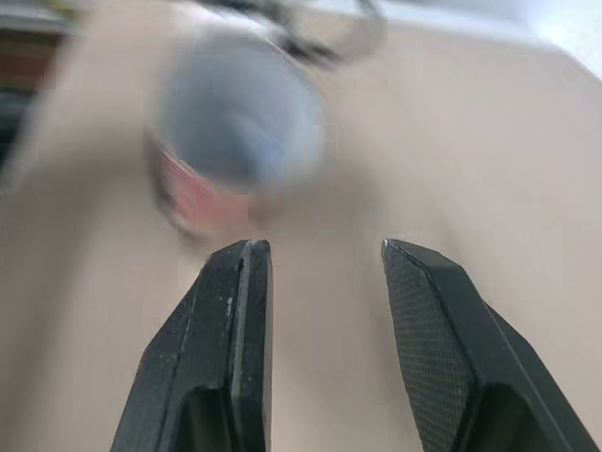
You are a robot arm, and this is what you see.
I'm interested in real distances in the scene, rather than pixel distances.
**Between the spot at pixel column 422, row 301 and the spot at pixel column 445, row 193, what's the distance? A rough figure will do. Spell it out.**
Three hundred twenty-four millimetres

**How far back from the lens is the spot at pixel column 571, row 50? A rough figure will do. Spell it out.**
Six hundred ninety-two millimetres

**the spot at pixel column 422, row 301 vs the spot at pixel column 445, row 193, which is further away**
The spot at pixel column 445, row 193

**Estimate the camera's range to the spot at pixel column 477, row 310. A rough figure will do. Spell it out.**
Sixty-nine millimetres

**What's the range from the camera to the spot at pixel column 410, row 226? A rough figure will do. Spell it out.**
Three hundred thirty-nine millimetres

